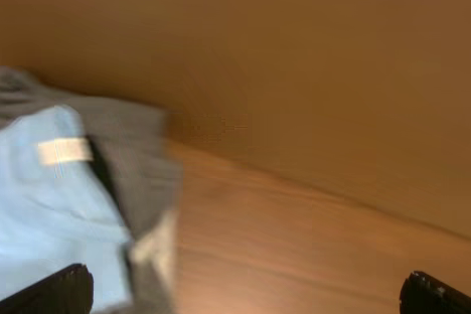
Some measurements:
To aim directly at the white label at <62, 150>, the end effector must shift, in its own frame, down.
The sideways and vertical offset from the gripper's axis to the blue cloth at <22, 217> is 8.8 inches to the left and 4.5 inches down.
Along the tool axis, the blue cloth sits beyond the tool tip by 7.7 inches.
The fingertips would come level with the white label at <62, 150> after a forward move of 10.2 inches.
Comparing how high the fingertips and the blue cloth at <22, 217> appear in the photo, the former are lower.
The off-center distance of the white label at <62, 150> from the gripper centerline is 8.1 inches to the left.
